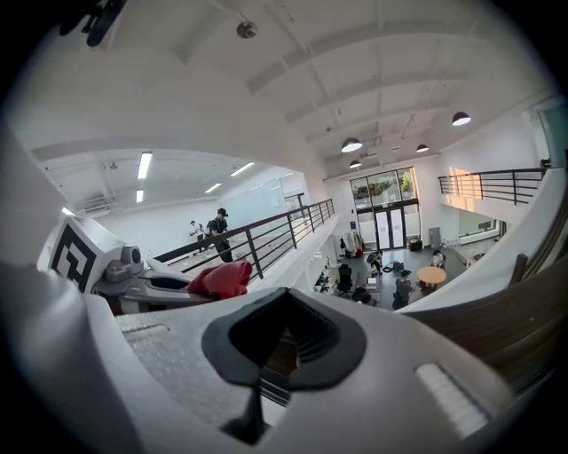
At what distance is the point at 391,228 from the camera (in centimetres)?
623.5

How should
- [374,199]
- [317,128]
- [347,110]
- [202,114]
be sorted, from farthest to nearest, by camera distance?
[374,199], [317,128], [347,110], [202,114]

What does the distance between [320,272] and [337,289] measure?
53.57 inches

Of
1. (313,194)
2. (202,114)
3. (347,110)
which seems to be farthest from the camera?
(313,194)

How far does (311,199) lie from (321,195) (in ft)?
4.738

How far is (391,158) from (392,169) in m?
1.957

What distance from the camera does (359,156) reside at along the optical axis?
215.70 inches

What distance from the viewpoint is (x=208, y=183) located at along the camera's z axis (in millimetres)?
6098

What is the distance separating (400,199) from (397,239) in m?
2.183

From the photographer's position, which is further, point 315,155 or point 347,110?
point 315,155

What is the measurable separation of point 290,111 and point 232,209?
5051mm

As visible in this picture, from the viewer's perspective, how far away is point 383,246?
21.562ft

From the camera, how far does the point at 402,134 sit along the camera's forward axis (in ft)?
13.401

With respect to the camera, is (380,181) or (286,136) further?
(380,181)

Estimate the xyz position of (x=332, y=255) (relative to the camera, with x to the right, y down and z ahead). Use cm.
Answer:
(231.1, 177.5, 688.0)

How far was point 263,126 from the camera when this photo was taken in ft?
8.066

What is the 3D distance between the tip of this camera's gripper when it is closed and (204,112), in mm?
2315

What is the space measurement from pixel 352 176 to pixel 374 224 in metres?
2.862

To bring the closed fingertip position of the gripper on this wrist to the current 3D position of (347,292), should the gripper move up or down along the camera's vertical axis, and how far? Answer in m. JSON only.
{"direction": "down", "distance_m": 2.421}

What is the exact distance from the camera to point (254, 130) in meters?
2.235

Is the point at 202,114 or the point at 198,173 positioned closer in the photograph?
the point at 202,114

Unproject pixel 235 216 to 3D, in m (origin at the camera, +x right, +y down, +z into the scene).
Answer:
(-2.683, -0.299, 6.444)

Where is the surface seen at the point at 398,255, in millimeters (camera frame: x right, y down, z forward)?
(5641, 1707, 5669)

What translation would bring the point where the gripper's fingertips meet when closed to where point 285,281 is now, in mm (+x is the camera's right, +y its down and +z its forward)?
(-56, 916, 1991)

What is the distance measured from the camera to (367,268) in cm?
554.1

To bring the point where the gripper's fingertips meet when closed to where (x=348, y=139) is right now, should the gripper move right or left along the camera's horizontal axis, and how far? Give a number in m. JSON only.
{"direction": "right", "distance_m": 1.368}

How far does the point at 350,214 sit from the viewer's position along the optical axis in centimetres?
690.7
